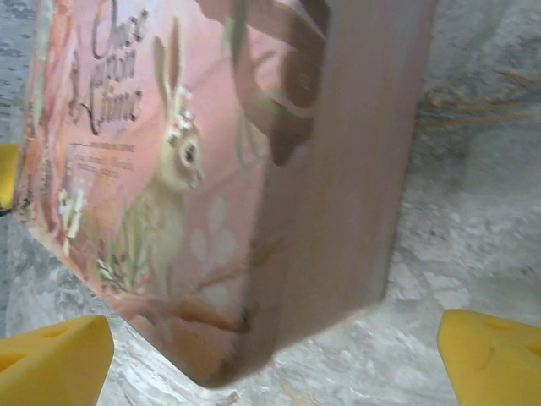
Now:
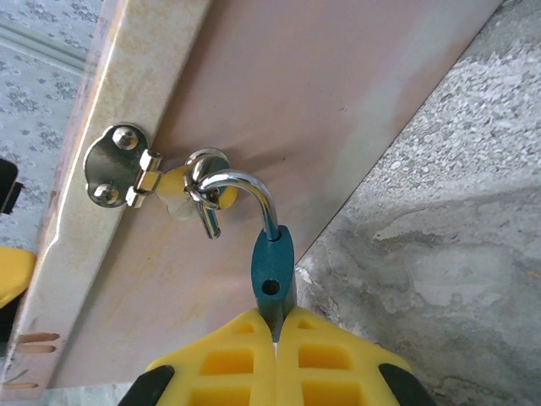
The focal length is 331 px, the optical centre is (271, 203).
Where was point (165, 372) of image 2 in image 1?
on the gripper
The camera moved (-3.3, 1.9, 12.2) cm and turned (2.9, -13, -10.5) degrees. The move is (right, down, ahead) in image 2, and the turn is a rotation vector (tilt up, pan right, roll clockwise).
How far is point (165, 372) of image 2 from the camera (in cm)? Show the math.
Same point in image 1: it moves with the camera, so can't triangulate
Depth ≈ 6.2 cm
